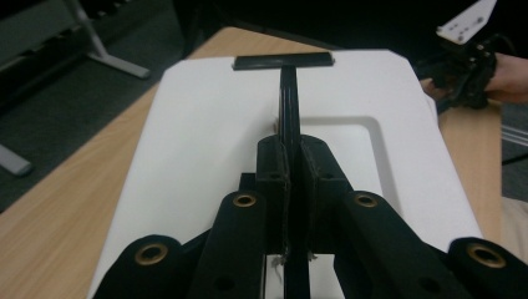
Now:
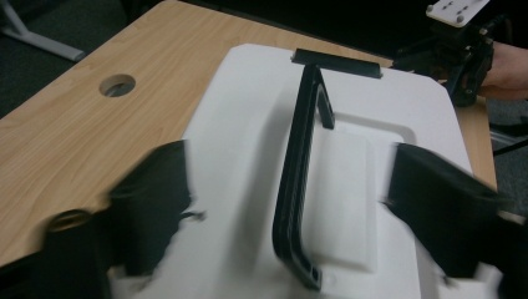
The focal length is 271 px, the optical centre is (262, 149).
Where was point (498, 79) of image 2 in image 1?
[502, 84]
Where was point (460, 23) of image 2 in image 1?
[461, 41]
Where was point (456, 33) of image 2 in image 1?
[460, 48]
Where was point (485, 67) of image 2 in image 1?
[486, 75]
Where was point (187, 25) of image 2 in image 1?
[243, 47]
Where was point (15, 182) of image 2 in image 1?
[130, 157]
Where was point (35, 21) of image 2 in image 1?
[113, 46]
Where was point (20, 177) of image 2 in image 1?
[133, 154]
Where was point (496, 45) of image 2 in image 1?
[500, 57]
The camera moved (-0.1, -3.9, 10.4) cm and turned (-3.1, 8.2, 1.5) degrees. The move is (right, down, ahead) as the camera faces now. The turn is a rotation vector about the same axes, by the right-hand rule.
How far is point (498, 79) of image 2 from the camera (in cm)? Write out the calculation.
In image 1: (502, 84)
Lens distortion: small
With the camera's turn undone = (502, 84) rotated by (3.1, -8.2, -1.5) degrees = (441, 71)
Shift in x = 441 - 498 = -57 px
Pixels from centre = 441 - 262 = 179 px
Depth = (focal length · move right - pixels from centre · move ahead) / shift = (271 · (-0.1) - 179 · 10.4) / (-57) = (-27.1 - 1861.6) / (-57) = -1888.7 / (-57) = 33.1 cm
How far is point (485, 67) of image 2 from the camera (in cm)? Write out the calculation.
In image 1: (486, 75)
Lens distortion: small
With the camera's turn undone = (486, 75) rotated by (3.1, -8.2, -1.5) degrees = (428, 62)
Shift in x = 428 - 485 = -57 px
Pixels from centre = 428 - 262 = 166 px
Depth = (focal length · move right - pixels from centre · move ahead) / shift = (271 · (-0.1) - 166 · 10.4) / (-57) = (-27.1 - 1726.4) / (-57) = -1753.5 / (-57) = 30.8 cm
